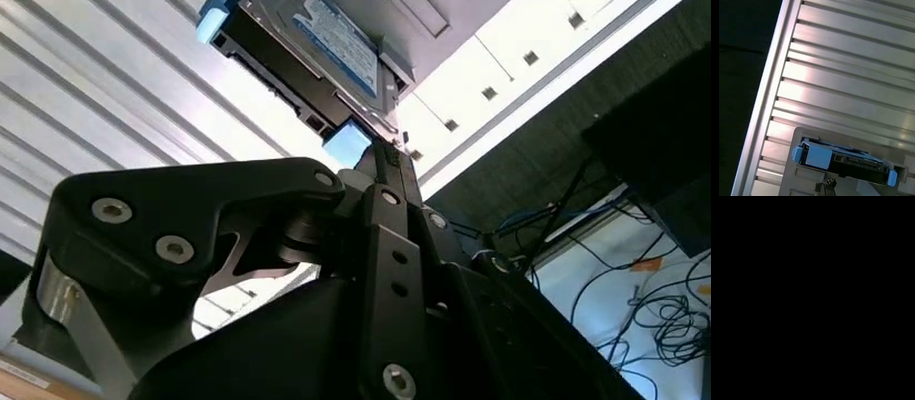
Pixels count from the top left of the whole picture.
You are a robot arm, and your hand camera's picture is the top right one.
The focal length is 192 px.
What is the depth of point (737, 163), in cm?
117.1
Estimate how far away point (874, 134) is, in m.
0.370
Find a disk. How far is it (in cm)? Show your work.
Position in the image: (844, 160)
Opposite edges: (794, 149), (897, 176)
Span in the image = sqrt((897 - 794)^2 + (176 - 149)^2) = 106 px
Real span ≈ 11.5 cm
Depth = focal length * real span / span in the image = 192 * 11.5 / 106 = 20.8 cm
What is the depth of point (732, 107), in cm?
118.1
